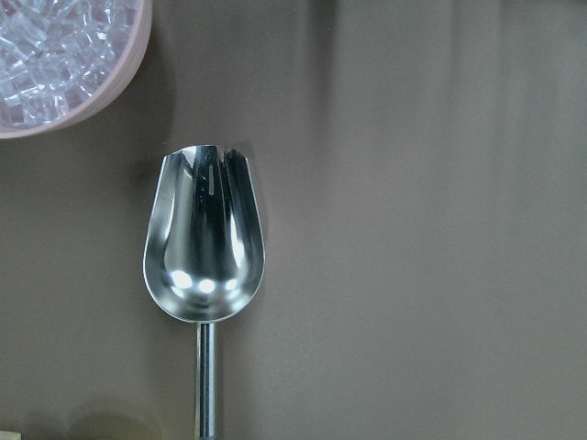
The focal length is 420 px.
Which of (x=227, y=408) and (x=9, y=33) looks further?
(x=227, y=408)

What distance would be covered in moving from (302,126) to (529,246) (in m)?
0.228

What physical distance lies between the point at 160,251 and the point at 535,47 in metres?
0.359

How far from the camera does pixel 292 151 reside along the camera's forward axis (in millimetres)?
370

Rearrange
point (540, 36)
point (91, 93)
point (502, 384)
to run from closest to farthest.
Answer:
1. point (91, 93)
2. point (540, 36)
3. point (502, 384)

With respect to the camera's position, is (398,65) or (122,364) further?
(122,364)

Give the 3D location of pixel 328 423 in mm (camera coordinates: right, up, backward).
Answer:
(32, -190, -392)

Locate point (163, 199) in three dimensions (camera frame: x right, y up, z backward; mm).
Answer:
(-107, 16, -347)

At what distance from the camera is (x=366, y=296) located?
15.00 inches

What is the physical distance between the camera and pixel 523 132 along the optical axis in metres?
0.368

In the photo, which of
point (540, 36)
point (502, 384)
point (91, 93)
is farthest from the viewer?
point (502, 384)

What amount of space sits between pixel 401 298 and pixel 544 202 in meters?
0.151

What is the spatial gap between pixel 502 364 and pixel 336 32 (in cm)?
33.1

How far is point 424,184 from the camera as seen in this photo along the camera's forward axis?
37.2 cm

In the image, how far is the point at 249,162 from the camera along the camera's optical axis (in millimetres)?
370

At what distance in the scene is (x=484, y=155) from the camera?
0.370 metres

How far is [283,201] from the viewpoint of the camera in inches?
14.73

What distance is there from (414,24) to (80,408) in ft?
1.491

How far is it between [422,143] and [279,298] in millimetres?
186

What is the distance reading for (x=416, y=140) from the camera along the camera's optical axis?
36.9 centimetres

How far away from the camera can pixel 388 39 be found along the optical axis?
36.1cm

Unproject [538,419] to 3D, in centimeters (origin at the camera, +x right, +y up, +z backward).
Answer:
(22.6, -18.6, -39.1)
